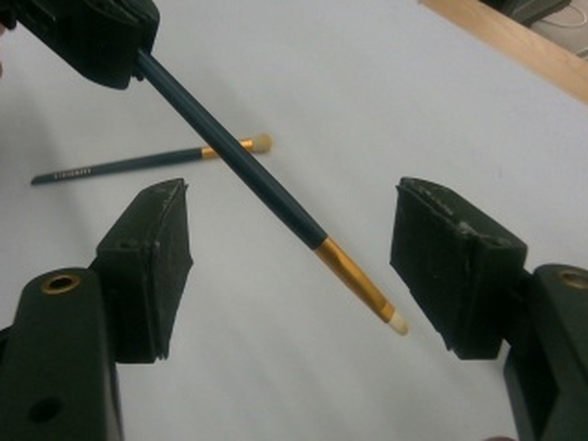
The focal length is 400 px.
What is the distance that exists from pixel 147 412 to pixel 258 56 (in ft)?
0.927

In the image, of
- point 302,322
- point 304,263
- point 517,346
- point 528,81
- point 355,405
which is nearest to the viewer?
point 517,346

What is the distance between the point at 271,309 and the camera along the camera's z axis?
20.9 centimetres

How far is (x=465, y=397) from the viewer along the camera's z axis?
0.194 metres

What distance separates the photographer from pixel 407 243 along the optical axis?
0.106 meters

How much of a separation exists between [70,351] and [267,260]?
0.174 m

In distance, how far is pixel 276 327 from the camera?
204mm

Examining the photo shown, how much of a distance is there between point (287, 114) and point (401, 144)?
0.280ft

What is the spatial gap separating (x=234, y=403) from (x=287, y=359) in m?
0.032

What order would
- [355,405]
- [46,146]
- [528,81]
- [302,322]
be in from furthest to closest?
[528,81]
[46,146]
[302,322]
[355,405]

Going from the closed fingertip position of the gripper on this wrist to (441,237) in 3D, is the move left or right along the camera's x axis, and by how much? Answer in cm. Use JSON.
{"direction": "right", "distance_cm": 3.2}

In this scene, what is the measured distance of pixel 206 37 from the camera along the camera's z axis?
0.349 meters

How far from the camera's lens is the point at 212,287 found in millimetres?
213

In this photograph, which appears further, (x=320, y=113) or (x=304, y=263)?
(x=320, y=113)

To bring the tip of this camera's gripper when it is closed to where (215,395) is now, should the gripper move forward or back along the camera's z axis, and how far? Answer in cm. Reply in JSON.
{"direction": "forward", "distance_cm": 7.0}

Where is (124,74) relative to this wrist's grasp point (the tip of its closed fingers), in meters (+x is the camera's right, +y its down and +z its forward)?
(-0.054, -0.054, 0.009)

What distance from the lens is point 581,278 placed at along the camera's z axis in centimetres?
7.7

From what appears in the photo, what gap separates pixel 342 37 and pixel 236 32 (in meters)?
0.096

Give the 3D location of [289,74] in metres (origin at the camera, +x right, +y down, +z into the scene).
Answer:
(-0.004, -0.120, 0.327)

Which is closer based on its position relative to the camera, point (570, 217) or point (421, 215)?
point (421, 215)

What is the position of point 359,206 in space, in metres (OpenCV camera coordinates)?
(0.040, -0.009, 0.254)

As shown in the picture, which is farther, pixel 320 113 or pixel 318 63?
pixel 318 63

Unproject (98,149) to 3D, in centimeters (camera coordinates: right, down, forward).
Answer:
(-13.4, -4.9, 26.3)

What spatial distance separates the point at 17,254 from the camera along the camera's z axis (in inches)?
8.39

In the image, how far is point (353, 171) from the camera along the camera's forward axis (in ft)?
0.888

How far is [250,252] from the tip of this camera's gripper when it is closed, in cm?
11.8

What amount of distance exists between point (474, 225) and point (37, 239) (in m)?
0.229
